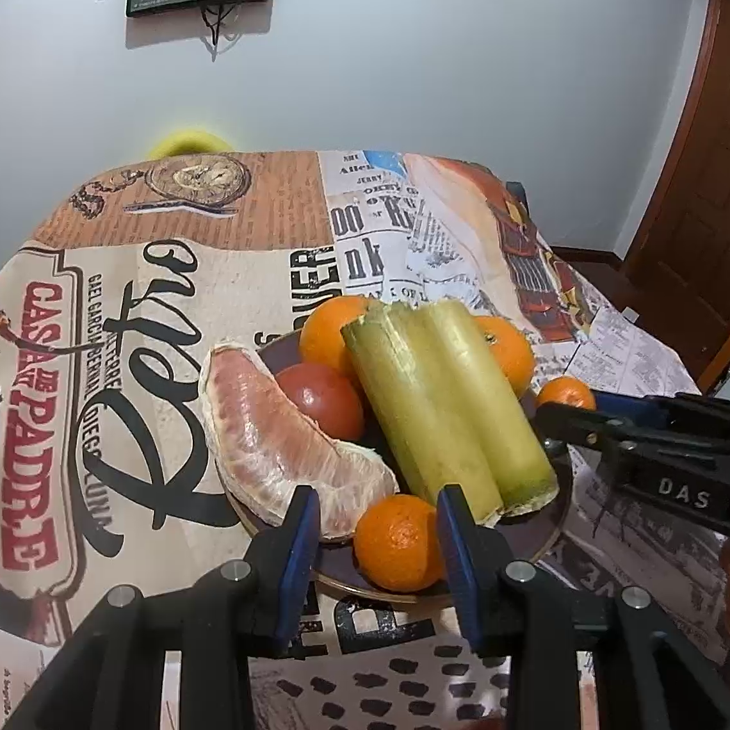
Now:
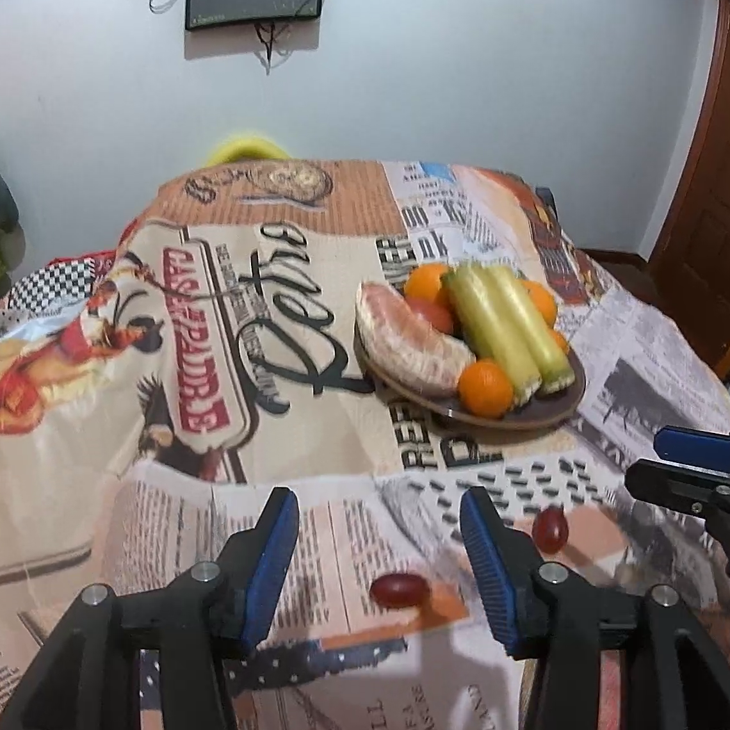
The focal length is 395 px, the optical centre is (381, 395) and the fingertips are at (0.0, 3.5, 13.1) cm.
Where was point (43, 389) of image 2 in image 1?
out of view
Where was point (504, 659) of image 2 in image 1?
out of view
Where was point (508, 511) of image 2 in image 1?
[430, 720]
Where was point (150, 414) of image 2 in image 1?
out of view
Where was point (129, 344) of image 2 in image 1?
out of view
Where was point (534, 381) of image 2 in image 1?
[490, 513]
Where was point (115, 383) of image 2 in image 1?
out of view
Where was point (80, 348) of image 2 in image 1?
out of view
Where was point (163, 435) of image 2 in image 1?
out of view
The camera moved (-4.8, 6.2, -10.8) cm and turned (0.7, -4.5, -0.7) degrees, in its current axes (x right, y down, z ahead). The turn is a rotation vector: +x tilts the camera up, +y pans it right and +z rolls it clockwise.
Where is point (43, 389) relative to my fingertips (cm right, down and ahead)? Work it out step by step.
In image 1: out of view, so can't triangulate
Estimated depth ≈ 20.3 cm
Right of the camera ≈ -24.0 cm
Down from the camera ≈ -0.4 cm
From the fingertips = (right, down, depth) - fingertips = (-24.0, -0.4, 20.3) - (0.0, 3.5, 13.1) = (-24.0, -3.9, 7.2) cm
Between the fingers? no
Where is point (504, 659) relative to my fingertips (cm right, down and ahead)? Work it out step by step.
In image 1: out of view, so can't triangulate
Estimated depth ≈ 15.7 cm
Right of the camera ≈ 6.1 cm
Down from the camera ≈ 13.1 cm
From the fingertips = (right, down, depth) - fingertips = (6.1, 13.1, 15.7) - (0.0, 3.5, 13.1) = (6.1, 9.6, 2.6) cm
Between the fingers? no
